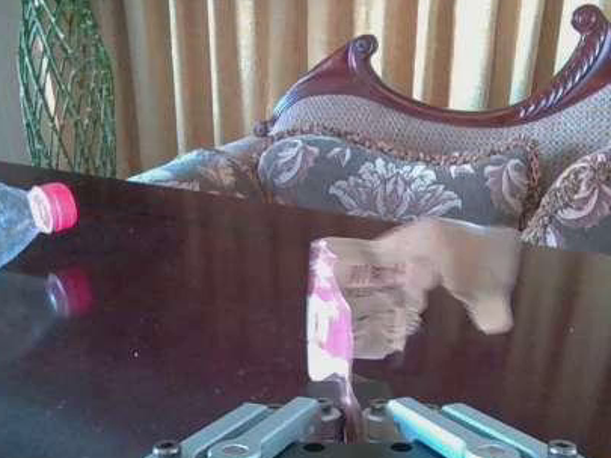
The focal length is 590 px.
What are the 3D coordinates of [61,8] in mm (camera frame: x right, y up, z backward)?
(-774, 700, -1906)

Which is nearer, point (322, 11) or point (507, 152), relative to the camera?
point (507, 152)

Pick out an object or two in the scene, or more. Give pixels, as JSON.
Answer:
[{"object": "wrapper", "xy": [380, 288]}]

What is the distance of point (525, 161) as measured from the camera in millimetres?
1351

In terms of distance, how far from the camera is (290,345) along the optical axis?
0.293 meters

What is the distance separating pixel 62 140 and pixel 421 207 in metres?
1.367

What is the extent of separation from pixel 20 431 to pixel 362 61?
1.566 metres

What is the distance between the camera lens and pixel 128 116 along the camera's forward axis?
108.87 inches

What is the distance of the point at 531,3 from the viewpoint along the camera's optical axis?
1.892m

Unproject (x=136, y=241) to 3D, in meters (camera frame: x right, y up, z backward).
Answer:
(-0.123, -0.010, -0.432)

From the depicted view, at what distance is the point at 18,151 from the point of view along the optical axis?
9.082ft

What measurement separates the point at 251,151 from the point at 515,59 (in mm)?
963

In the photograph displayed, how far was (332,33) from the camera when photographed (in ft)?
7.349

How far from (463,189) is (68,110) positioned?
1345mm

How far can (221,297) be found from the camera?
1.133 feet

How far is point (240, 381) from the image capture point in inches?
10.40

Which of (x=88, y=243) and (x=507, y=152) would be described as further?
(x=507, y=152)

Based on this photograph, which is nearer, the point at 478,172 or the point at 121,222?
the point at 121,222
